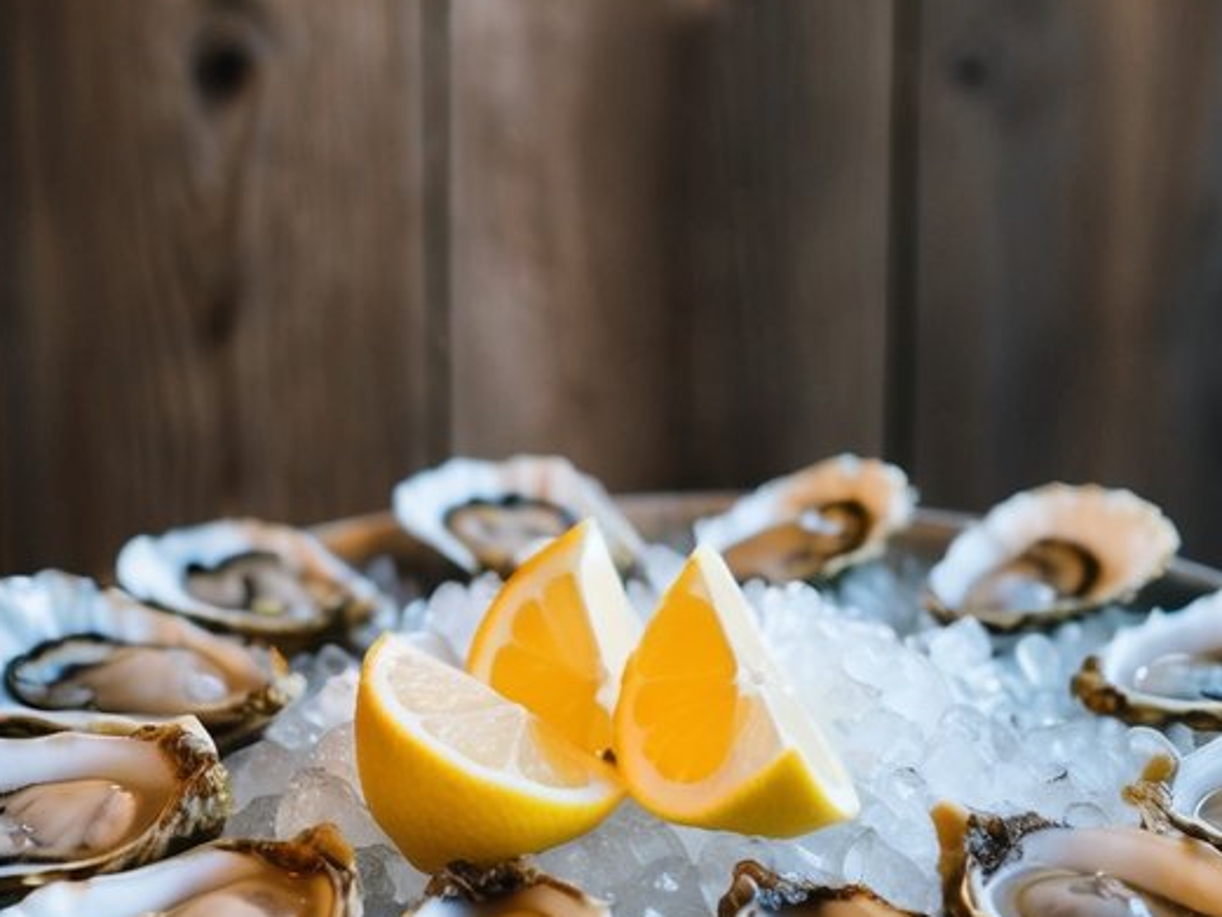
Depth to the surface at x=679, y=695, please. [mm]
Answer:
About 890 millimetres from the camera.
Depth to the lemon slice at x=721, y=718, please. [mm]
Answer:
About 876 millimetres from the camera.
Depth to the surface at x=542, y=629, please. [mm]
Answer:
About 949 millimetres from the camera.
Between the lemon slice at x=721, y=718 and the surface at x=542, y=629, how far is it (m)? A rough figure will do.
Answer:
~0.09 metres
